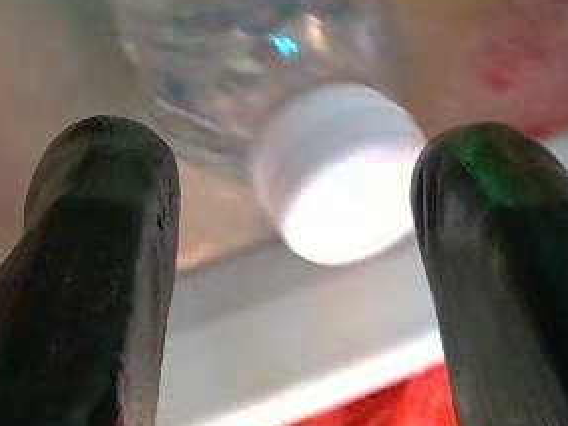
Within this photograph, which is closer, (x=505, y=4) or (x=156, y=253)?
(x=156, y=253)

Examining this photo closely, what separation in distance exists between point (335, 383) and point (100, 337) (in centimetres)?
8.0

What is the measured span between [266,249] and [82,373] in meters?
0.096

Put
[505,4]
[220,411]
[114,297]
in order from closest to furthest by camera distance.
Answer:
[114,297], [220,411], [505,4]

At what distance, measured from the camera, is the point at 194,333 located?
14.4 centimetres

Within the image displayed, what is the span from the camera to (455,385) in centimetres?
10.0

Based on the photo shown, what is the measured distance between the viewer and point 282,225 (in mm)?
137

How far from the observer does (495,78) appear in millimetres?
193

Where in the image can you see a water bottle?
[232, 24]

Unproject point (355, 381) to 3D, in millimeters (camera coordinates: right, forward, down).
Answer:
(12, 138, 28)

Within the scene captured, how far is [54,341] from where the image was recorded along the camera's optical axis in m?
0.062

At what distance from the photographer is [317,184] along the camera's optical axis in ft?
0.439

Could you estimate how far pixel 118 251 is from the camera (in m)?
0.071

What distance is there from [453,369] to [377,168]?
0.143ft

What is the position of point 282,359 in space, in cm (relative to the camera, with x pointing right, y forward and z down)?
(0.0, 13.9, 2.4)

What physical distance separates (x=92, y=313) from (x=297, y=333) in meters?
0.080

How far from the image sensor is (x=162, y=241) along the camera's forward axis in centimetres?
8.7
